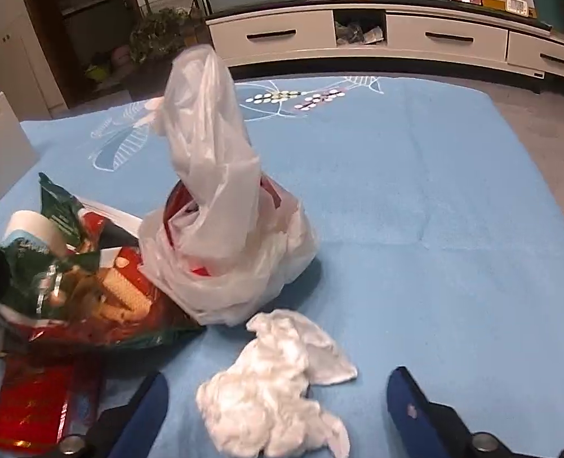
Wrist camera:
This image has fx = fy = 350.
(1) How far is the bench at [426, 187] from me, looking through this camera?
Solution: Roughly 20.7 cm.
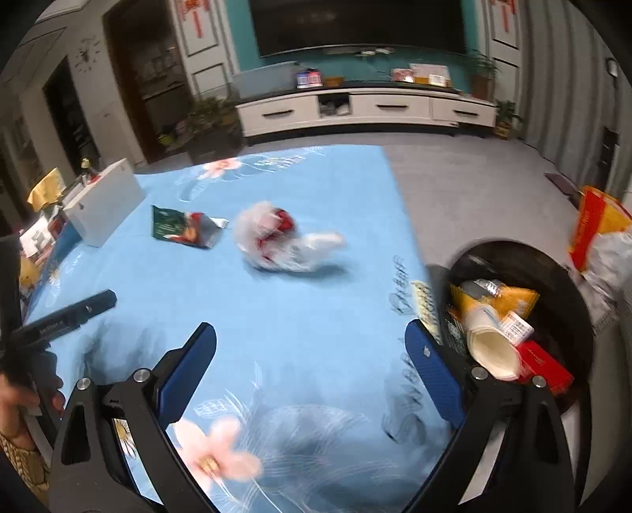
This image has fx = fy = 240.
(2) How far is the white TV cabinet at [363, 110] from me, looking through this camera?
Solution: Roughly 150.2 cm.
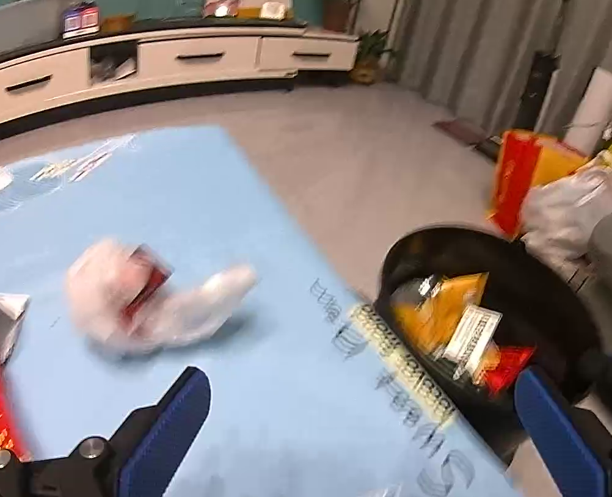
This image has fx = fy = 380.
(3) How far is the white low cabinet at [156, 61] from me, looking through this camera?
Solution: Roughly 149.3 cm.
